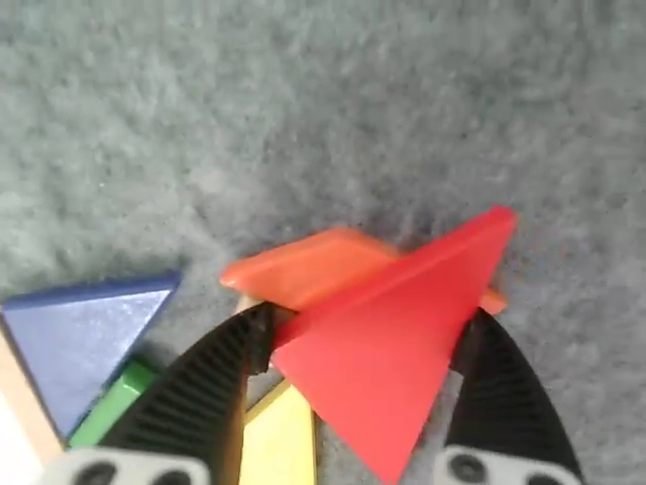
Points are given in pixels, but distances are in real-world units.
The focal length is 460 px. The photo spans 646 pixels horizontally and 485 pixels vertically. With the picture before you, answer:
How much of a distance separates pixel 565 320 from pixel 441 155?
0.057 metres

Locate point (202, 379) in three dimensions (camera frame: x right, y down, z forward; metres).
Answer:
(-0.024, 0.029, 0.094)

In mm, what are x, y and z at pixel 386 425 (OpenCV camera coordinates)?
(19, 53, 129)

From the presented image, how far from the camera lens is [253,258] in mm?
119

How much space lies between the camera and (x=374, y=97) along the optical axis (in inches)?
4.07

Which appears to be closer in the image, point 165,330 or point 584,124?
point 584,124

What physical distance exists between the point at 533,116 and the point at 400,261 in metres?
0.044

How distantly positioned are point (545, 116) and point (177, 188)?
0.088 m

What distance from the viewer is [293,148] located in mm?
109

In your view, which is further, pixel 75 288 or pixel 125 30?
pixel 75 288

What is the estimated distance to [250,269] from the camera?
0.118m

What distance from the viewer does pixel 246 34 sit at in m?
0.100

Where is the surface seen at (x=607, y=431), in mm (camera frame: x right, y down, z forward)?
(85, 57, 134)

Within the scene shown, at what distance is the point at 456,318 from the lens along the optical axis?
11.2cm

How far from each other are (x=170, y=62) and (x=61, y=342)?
80 mm

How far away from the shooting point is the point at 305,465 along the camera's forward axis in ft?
0.472

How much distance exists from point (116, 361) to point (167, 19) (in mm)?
89

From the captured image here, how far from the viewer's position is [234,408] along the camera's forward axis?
0.292ft

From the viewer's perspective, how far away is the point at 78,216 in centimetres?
11.9

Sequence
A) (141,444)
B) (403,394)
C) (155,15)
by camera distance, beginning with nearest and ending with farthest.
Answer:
(141,444), (155,15), (403,394)

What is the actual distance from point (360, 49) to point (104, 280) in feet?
0.294

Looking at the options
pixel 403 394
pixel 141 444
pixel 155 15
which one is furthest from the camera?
pixel 403 394
